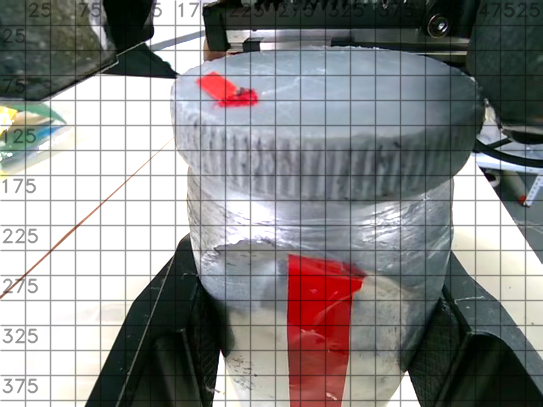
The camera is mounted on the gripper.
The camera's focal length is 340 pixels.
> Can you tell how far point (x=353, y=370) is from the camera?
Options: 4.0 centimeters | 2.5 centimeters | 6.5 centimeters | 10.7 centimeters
6.5 centimeters
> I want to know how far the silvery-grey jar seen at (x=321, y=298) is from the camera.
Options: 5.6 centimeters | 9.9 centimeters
5.6 centimeters
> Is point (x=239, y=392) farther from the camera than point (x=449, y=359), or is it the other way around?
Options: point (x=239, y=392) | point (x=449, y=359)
point (x=239, y=392)
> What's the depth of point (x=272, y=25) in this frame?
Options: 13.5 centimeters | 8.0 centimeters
8.0 centimeters
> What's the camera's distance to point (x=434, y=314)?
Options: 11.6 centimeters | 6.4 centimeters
6.4 centimeters
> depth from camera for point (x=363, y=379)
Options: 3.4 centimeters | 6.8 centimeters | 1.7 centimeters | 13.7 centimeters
6.8 centimeters
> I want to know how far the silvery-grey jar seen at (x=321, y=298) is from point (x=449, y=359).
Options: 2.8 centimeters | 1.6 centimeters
2.8 centimeters
